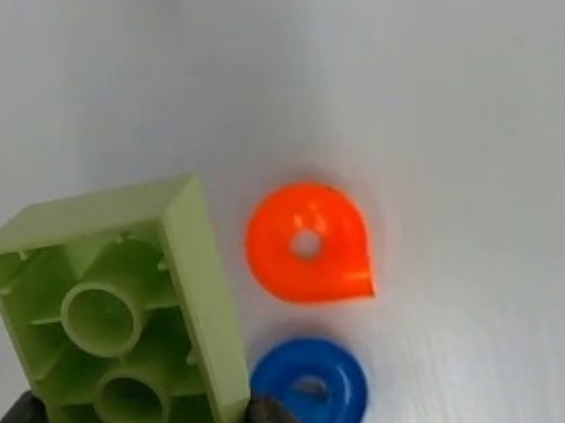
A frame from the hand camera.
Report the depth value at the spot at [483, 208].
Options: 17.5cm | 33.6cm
33.6cm
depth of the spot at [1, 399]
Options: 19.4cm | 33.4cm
33.4cm
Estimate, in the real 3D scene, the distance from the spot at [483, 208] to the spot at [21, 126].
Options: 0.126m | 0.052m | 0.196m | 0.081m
0.196m
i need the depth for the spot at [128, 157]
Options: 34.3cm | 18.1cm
34.3cm
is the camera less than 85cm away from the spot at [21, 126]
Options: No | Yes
Yes
